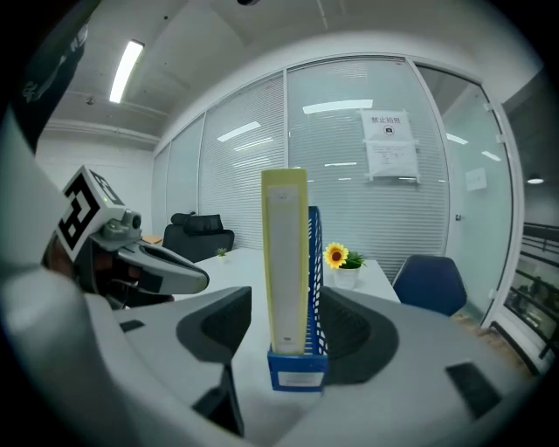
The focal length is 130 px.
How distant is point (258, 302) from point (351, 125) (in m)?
1.108

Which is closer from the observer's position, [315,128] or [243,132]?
[315,128]

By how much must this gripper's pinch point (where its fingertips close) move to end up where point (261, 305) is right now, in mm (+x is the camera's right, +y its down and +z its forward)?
(-72, 234, 302)

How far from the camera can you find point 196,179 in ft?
4.431

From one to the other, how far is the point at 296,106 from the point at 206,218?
1199 mm

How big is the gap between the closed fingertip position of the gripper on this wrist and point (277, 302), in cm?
2.4

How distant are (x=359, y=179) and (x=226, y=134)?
4.257ft

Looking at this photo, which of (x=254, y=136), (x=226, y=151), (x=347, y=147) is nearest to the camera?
(x=347, y=147)

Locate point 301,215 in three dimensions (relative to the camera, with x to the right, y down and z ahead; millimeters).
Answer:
(14, -6, 104)

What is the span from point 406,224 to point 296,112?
109.8 centimetres

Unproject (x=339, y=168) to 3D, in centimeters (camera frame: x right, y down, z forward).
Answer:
(34.9, -34.0, 77.0)

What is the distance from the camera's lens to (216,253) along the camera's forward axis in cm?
99.8

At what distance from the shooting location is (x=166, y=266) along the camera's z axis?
0.334 ft

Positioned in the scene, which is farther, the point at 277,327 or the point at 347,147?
the point at 347,147

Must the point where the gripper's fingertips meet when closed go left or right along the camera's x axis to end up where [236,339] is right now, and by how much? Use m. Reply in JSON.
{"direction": "left", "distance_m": 0.025}

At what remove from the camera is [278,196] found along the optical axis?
0.103 m

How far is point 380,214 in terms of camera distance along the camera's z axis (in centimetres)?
69.2

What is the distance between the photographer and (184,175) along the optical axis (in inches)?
58.46

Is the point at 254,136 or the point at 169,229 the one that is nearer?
the point at 254,136

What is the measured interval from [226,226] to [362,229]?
3.670 ft

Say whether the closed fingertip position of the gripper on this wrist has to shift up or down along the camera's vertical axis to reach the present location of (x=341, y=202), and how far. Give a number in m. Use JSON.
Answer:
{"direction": "up", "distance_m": 0.180}

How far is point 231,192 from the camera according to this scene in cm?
113.5

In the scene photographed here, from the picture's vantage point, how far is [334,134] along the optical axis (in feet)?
2.472

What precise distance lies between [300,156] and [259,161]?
1.121 feet

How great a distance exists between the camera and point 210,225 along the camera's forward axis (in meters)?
1.068

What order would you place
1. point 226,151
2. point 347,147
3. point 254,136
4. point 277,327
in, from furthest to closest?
point 226,151 > point 254,136 > point 347,147 > point 277,327

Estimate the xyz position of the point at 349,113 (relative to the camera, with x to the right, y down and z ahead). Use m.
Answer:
(0.446, -0.747, 0.691)
